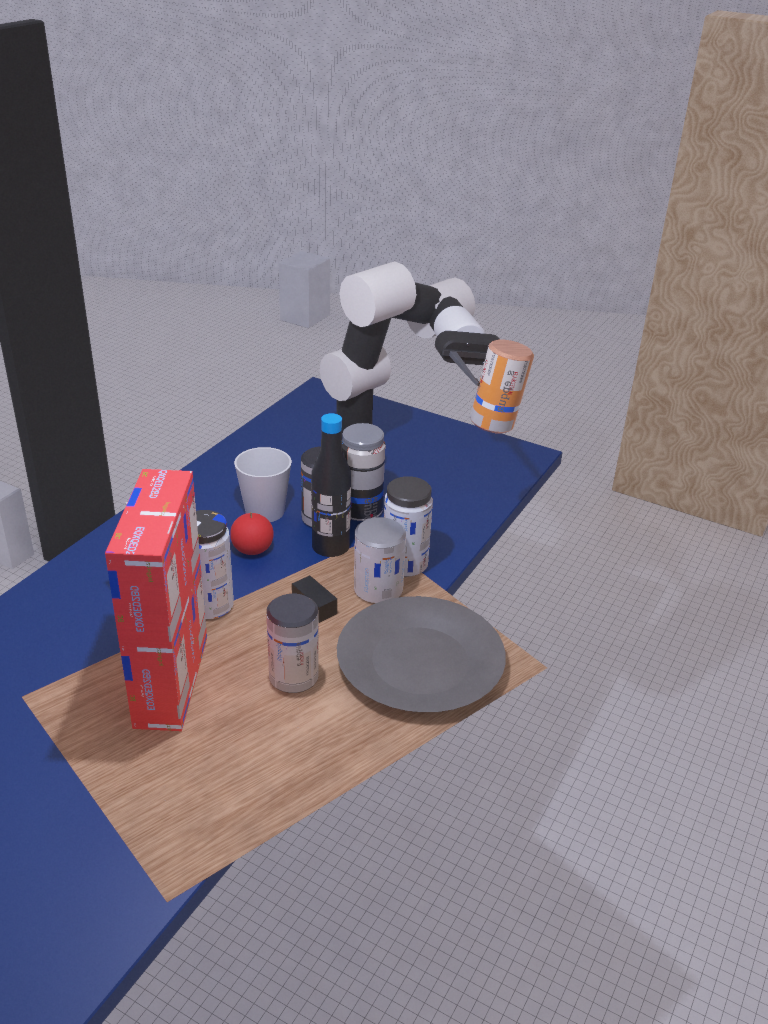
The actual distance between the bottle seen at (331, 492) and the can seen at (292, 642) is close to 1 foot.
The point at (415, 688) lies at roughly 4 feet from the camera.
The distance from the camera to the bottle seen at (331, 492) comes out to 5 feet.
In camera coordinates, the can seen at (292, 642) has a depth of 4 feet.
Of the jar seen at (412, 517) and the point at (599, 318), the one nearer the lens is the jar seen at (412, 517).
